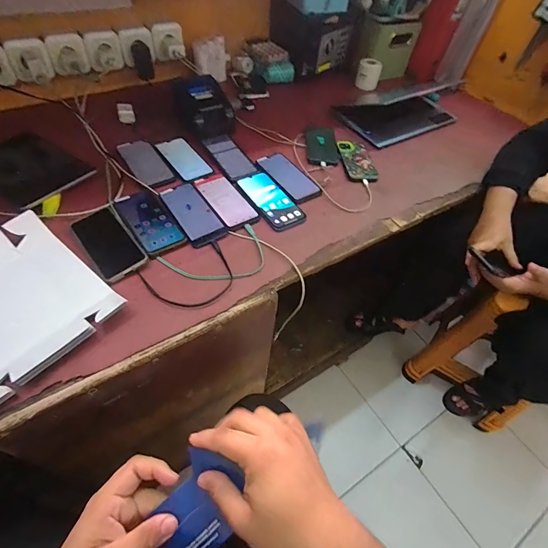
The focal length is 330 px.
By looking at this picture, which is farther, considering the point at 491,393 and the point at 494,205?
the point at 491,393

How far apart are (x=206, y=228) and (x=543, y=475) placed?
1.314 m

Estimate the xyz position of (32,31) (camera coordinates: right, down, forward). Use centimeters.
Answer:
(-60.5, -60.5, 84.4)

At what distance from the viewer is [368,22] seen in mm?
1035

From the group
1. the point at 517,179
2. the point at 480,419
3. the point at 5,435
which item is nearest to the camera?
the point at 5,435

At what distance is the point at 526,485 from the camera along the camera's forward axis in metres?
1.045

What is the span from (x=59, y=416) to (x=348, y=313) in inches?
36.52

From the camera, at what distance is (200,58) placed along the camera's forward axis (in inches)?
36.33

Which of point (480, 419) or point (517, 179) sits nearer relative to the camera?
point (517, 179)

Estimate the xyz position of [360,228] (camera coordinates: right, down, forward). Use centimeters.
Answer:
(18.0, -9.5, 69.2)

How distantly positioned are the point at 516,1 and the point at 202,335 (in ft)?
3.997

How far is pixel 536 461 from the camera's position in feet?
3.487

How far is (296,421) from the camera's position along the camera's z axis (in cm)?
32.3

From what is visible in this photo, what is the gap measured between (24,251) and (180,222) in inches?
10.52

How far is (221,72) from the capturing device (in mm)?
1028

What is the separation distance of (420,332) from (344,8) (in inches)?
46.40

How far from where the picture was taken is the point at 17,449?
1.465 feet

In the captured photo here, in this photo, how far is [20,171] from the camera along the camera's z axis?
842mm

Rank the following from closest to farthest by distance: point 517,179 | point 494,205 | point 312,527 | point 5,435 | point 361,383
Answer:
point 312,527, point 5,435, point 494,205, point 517,179, point 361,383

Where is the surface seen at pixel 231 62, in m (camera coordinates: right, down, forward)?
(-0.133, -0.655, 1.046)

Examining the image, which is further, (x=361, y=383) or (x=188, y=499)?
(x=361, y=383)

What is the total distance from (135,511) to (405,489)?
114.1cm

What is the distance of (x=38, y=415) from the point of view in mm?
418
